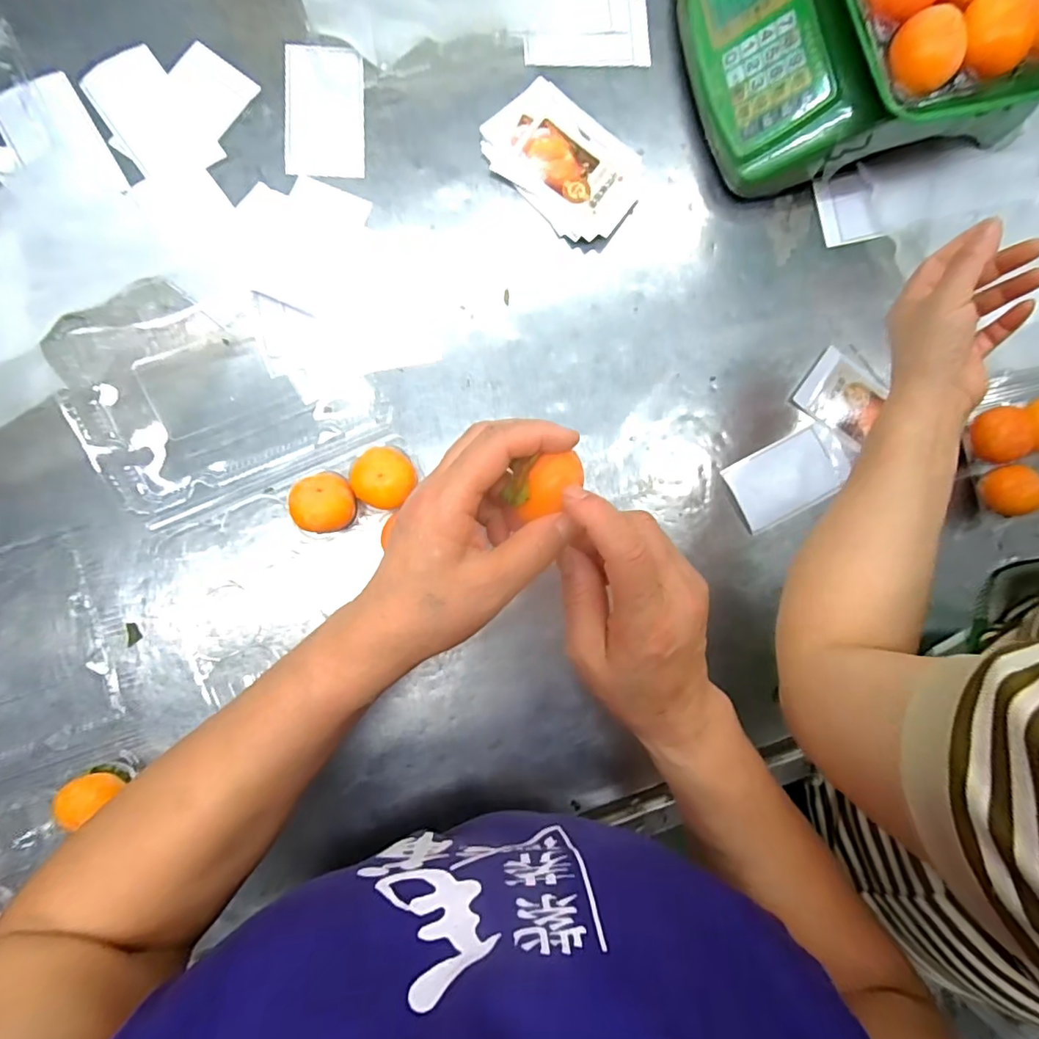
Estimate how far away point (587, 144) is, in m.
0.478
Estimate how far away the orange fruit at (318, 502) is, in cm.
42.7
